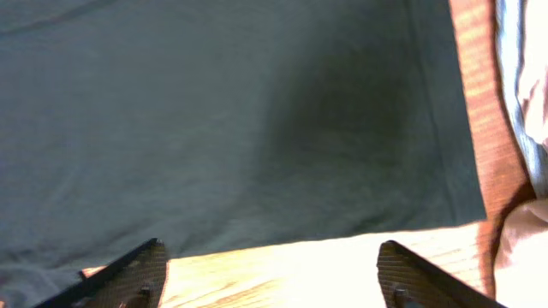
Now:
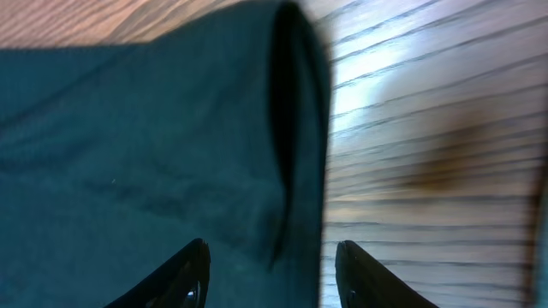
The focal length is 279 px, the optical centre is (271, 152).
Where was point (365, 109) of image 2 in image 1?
out of view
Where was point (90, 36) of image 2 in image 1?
out of view
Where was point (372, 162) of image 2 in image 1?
out of view
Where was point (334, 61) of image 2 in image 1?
out of view
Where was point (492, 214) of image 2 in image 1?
out of view
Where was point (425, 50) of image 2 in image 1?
out of view
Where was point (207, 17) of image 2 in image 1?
out of view
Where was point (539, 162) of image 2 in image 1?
out of view
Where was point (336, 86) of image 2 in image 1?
out of view
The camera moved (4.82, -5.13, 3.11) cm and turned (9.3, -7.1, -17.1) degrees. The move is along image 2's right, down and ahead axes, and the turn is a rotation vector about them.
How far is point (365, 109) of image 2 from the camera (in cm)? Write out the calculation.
In image 1: out of view, so can't triangulate
Depth by eye: about 11.5 cm
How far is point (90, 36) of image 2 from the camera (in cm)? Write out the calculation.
In image 1: out of view, so can't triangulate
Depth by eye: about 17.4 cm
